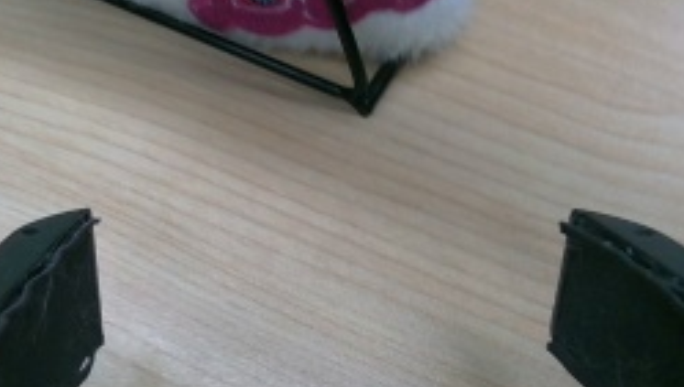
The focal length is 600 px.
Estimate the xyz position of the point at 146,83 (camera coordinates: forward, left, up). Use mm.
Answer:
(154, 52, 29)

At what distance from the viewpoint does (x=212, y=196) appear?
0.137 metres

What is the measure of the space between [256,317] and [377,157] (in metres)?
0.050

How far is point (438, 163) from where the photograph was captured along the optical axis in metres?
0.149

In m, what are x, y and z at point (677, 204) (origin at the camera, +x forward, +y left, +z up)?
(0.150, -0.078, -0.003)

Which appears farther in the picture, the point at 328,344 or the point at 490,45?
the point at 490,45

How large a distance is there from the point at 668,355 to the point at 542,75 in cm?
10.7

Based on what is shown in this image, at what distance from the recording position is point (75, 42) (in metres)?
0.159

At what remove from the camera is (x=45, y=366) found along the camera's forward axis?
0.073m

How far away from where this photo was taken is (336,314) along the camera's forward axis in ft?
0.408

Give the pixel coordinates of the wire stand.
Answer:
(363, 94)

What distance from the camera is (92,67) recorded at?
155 millimetres

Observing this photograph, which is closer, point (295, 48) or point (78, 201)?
point (78, 201)

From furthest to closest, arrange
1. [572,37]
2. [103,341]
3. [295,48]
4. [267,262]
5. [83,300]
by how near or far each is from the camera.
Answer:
[572,37], [295,48], [267,262], [103,341], [83,300]

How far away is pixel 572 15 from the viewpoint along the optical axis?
0.607 feet

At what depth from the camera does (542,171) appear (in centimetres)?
15.1

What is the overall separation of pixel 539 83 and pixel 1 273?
0.464 feet

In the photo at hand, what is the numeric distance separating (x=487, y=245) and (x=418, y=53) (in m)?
0.054
